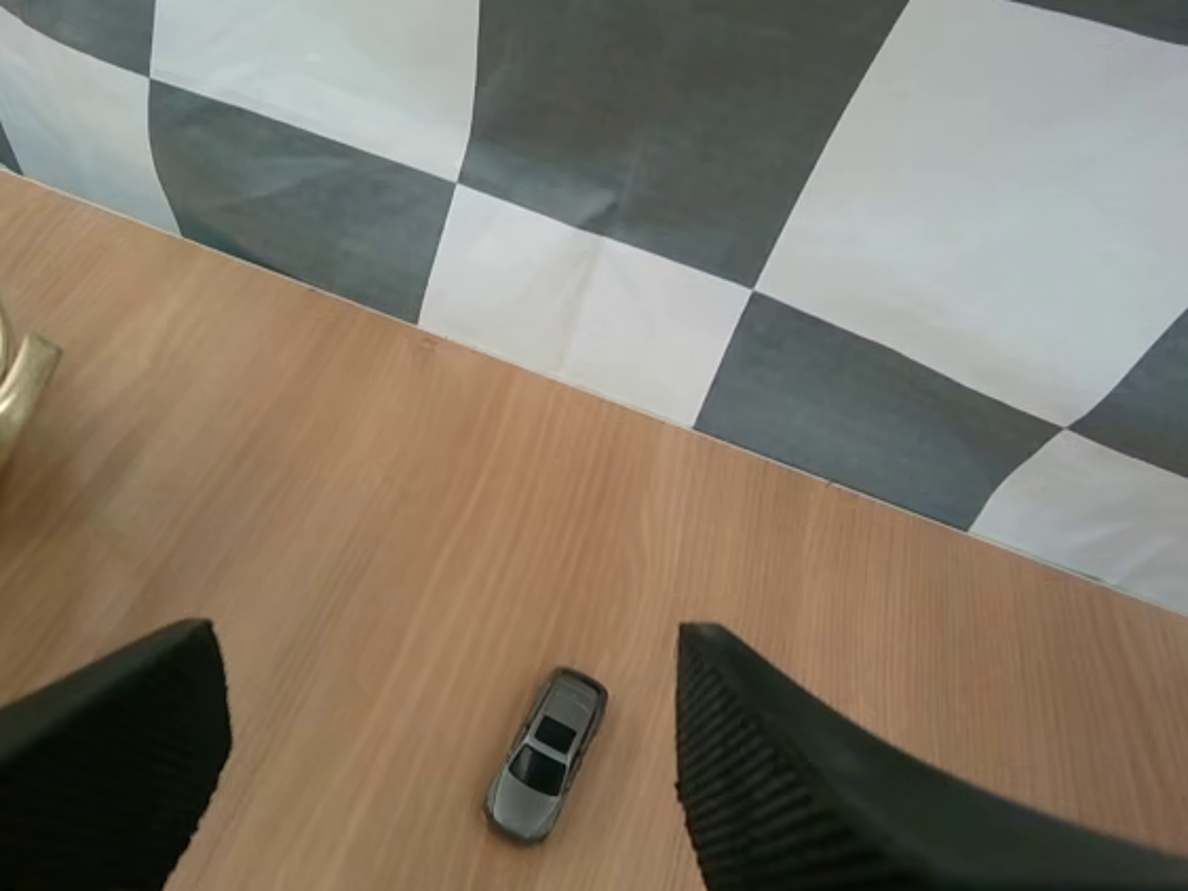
Q1. What's the real length of the car, longest dimension? A rough figure will do.
A1. About 63 mm.

Q2. Give the depth of the car relative to the camera. A rough figure will do.
A2. About 291 mm.

Q3. Tell me the width of the car in the real world. A rough figure will do.
A3. About 24 mm.

